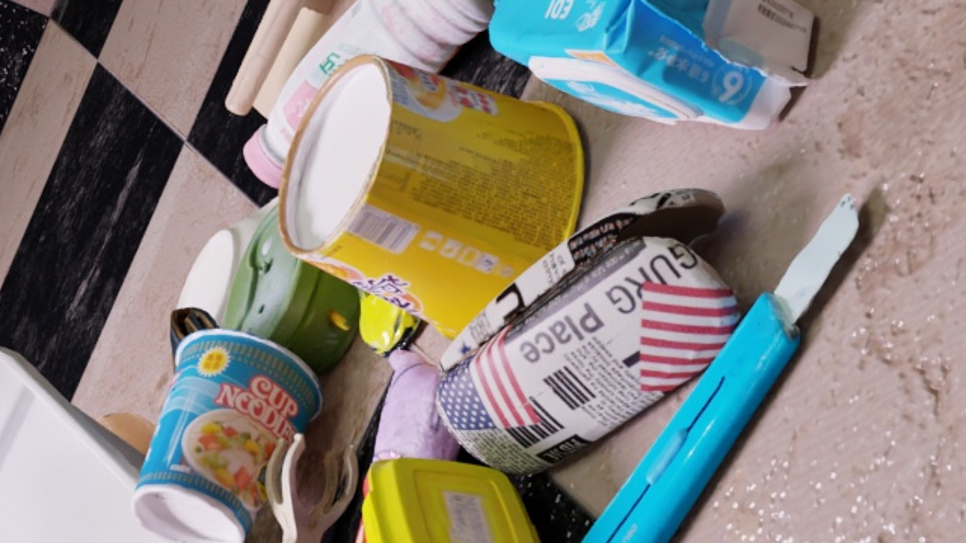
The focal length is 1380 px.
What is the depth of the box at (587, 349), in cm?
59.2
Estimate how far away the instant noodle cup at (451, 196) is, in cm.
71.4
